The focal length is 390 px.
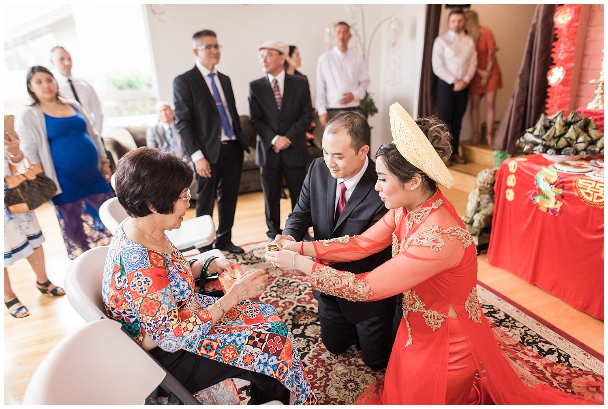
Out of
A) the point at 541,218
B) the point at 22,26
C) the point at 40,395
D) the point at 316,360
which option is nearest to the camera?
the point at 40,395

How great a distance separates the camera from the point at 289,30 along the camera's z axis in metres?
5.49

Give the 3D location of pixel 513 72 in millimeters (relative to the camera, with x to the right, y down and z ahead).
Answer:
(2928, -1839, 5422)

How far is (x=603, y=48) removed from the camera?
9.64 feet

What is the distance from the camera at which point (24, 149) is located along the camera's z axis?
2715mm

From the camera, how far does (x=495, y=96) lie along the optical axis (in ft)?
17.6

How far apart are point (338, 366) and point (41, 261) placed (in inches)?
89.7

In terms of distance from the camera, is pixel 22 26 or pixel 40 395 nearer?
pixel 40 395

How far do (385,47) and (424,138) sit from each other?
498cm

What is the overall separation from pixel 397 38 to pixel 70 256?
4801 millimetres

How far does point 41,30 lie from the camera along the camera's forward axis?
16.1ft

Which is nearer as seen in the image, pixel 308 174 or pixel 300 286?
pixel 308 174

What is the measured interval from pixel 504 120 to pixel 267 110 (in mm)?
2287

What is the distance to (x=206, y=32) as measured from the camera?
10.1 ft

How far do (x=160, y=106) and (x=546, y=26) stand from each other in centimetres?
382

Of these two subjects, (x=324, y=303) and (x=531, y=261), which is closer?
(x=324, y=303)

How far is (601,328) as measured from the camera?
223 cm

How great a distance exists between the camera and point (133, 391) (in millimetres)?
1093

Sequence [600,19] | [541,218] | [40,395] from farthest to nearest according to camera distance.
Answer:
[600,19], [541,218], [40,395]

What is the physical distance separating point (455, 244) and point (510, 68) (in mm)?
5097

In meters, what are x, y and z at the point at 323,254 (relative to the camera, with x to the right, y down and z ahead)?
(0.09, 0.23, 1.75)

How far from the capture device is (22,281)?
3088 millimetres

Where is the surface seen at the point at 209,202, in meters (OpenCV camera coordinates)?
(-0.80, -0.02, 3.29)
